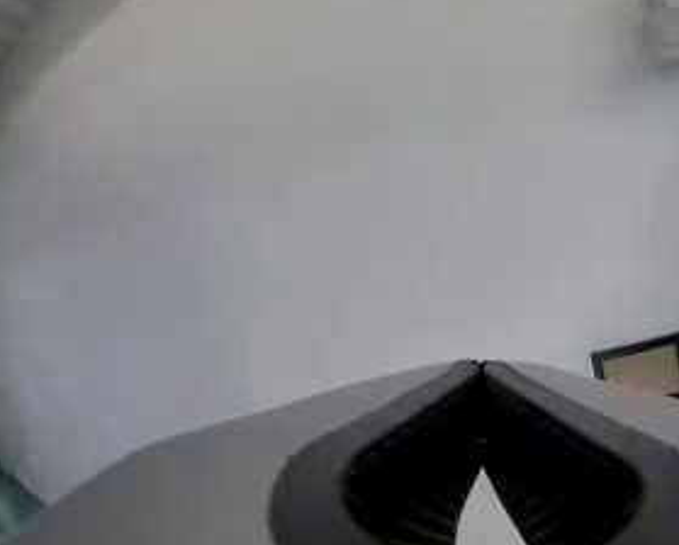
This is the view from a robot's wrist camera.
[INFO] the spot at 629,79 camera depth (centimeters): 38.7
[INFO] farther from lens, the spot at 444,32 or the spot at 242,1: spot at 242,1
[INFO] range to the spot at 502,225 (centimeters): 53.2
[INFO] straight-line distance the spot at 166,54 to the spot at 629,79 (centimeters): 110.8
